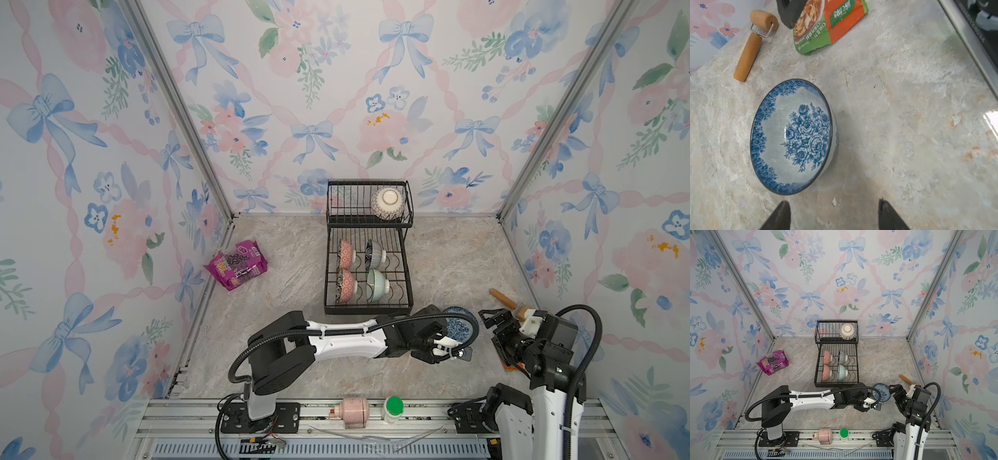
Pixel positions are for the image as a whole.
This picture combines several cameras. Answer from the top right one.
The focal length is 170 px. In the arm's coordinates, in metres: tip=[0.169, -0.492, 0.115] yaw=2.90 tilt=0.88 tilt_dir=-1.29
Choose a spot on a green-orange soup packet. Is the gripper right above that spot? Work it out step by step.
Green-orange soup packet: at (830, 7)
Spot straight below the gripper: (885, 184)
Error right in the image ≈ -0.061 m
Error up in the image ≈ 0.236 m
Image right, in the arm's axes = (cos(yaw), sin(yaw)) = (cos(2.90), sin(2.90)) = (-0.971, 0.239)
Image up, in the arm's axes = (-sin(yaw), cos(yaw)) = (-0.239, -0.971)
Move = error right × image right + error up × image up = -0.061 × (-0.971, 0.239) + 0.236 × (-0.239, -0.971) = (0.003, -0.244) m
New position = tip + move = (0.169, -0.492) + (0.003, -0.244) = (0.172, -0.736) m
Distance to move = √(0.003² + (-0.244)²) = 0.244 m
Lined up (within 0.02 m)? 0.244 ≥ 0.02, so no
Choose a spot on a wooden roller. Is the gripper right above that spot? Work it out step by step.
Wooden roller: at (751, 47)
Spot straight below the gripper: (885, 184)
Error right in the image ≈ -0.230 m
Error up in the image ≈ 0.221 m
Image right, in the arm's axes = (cos(yaw), sin(yaw)) = (cos(2.90), sin(2.90)) = (-0.971, 0.239)
Image up, in the arm's axes = (-sin(yaw), cos(yaw)) = (-0.239, -0.971)
Move = error right × image right + error up × image up = -0.230 × (-0.971, 0.239) + 0.221 × (-0.239, -0.971) = (0.171, -0.270) m
New position = tip + move = (0.169, -0.492) + (0.171, -0.270) = (0.340, -0.762) m
Distance to move = √(0.171² + (-0.270)²) = 0.320 m
Lined up (within 0.02 m)? 0.320 ≥ 0.02, so no
